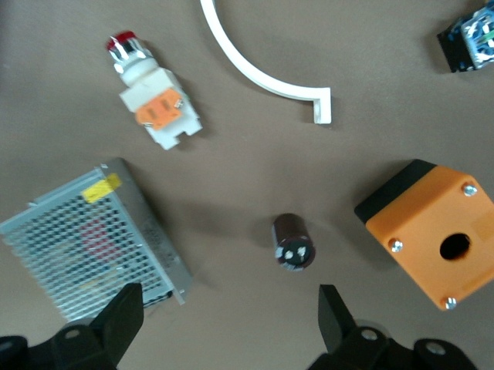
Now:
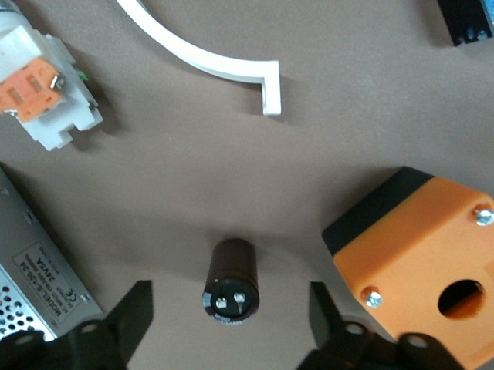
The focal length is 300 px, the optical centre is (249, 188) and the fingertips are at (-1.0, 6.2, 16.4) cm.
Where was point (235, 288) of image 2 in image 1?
[298, 243]
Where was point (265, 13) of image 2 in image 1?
[316, 51]
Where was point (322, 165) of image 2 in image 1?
[355, 158]
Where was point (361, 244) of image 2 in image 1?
[386, 212]
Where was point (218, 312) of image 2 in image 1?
[287, 261]
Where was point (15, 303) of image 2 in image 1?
[143, 257]
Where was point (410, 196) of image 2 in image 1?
[420, 179]
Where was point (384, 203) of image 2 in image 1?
[401, 184]
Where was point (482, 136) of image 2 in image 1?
[472, 136]
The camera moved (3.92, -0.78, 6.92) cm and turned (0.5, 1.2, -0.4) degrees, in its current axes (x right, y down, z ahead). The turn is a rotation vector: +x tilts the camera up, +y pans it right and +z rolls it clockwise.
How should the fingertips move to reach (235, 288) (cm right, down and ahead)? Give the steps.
Match in image 1: (298, 243)
Lens distortion: small
Without the rotation = (298, 243) rotated by (-0.5, -1.2, 0.4) degrees = (291, 246)
Parallax in x = 291 − 235 = 56 px
Pixels from centre = 291 − 249 = 42 px
Depth = (focal length × move right − pixels from centre × move ahead) / parallax = (300 × 3.92 − 42 × 6.92) / 56 = (1176 − 290.64) / 56 = 885.36 / 56 = 15.8 cm
Right of the camera = (x − centre x) × depth / focal length = (235 − 249) × 15.8 / 300 = -0.7 cm
Down from the camera = (y − centre y) × depth / focal length = (288 − 188) × 15.8 / 300 = 5.3 cm
Offset = (right, down, depth) − fingertips = (-0.7, 5.3, 15.8) − (-1.0, 6.2, 16.4) = (0.3, -0.9, -0.6) cm
Between the fingers? yes
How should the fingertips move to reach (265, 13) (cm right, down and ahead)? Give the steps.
Match in image 1: (316, 51)
Lens distortion: small
Without the rotation = (316, 51) rotated by (-0.5, -1.2, 0.4) degrees = (310, 55)
Parallax in x = 310 − 265 = 45 px
Pixels from centre = 310 − 249 = 61 px
Depth = (focal length × move right − pixels from centre × move ahead) / parallax = (300 × 3.92 − 61 × 6.92) / 45 = (1176 − 422.12) / 45 = 753.88 / 45 = 16.8 cm
Right of the camera = (x − centre x) × depth / focal length = (265 − 249) × 16.8 / 300 = 0.9 cm
Down from the camera = (y − centre y) × depth / focal length = (13 − 188) × 16.8 / 300 = -9.8 cm
Offset = (right, down, depth) − fingertips = (0.9, -9.8, 16.8) − (-1.0, 6.2, 16.4) = (1.9, -16.0, 0.4) cm
Between the fingers? no
